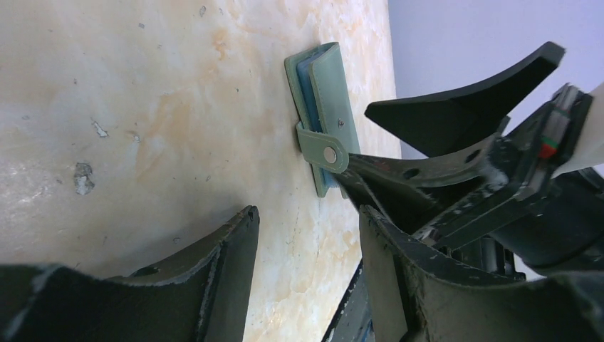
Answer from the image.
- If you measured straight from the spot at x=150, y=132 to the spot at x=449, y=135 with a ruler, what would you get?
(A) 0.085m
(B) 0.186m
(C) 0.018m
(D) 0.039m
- B
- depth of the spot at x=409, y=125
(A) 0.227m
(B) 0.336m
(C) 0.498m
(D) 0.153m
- A
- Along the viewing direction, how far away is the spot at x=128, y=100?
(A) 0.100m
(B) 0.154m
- A
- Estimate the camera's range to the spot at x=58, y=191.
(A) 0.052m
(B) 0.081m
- B
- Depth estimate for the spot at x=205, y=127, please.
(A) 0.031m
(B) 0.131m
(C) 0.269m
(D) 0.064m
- B
